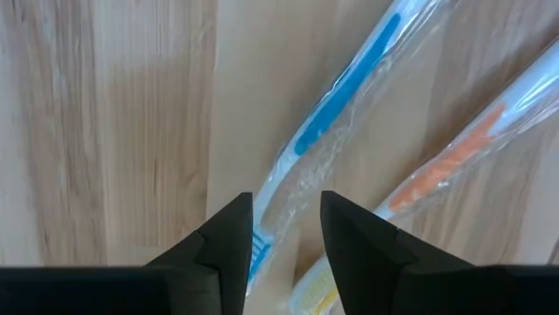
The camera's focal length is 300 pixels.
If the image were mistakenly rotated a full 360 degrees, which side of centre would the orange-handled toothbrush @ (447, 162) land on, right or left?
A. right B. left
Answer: A
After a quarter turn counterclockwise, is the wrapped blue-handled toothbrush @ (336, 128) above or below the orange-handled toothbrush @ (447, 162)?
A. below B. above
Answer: A
